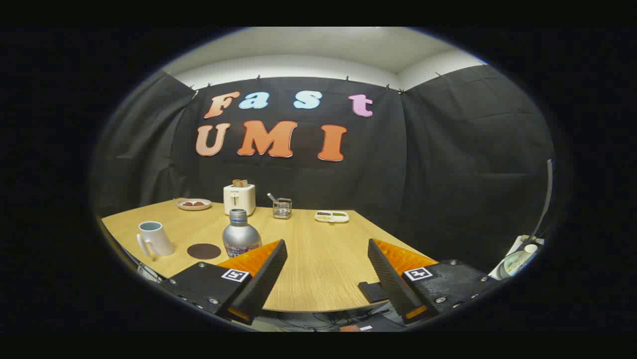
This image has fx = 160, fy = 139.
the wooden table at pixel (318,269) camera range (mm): 325
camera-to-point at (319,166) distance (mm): 953
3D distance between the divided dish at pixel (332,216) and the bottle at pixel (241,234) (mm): 602
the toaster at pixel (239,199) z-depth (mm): 669
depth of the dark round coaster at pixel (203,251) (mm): 297
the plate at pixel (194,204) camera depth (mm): 710
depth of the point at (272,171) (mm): 947
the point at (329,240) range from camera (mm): 532
